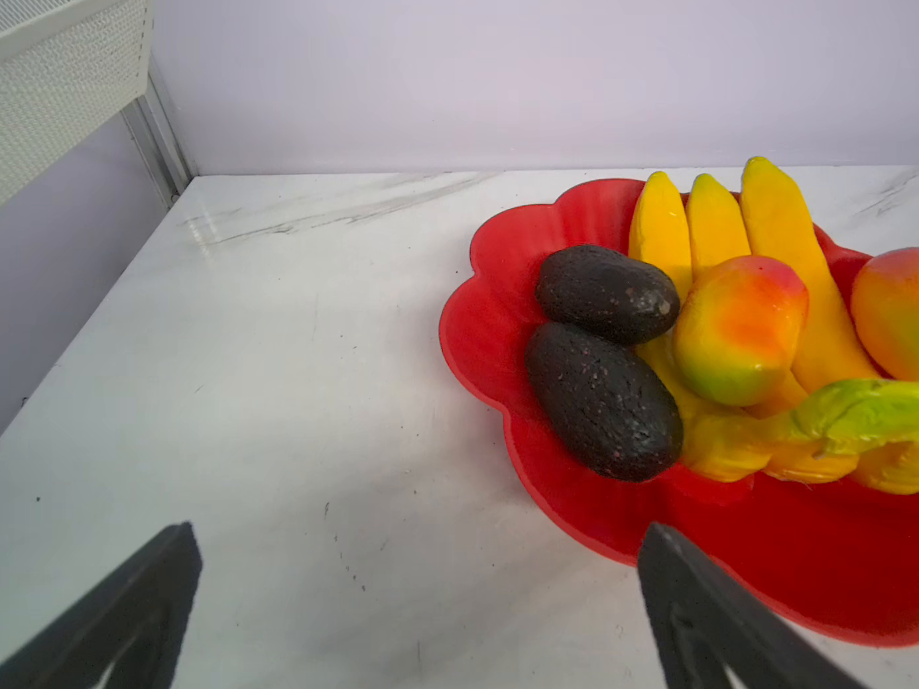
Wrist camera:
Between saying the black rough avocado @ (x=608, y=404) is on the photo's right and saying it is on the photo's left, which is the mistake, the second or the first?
the second
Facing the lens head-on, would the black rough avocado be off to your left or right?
left
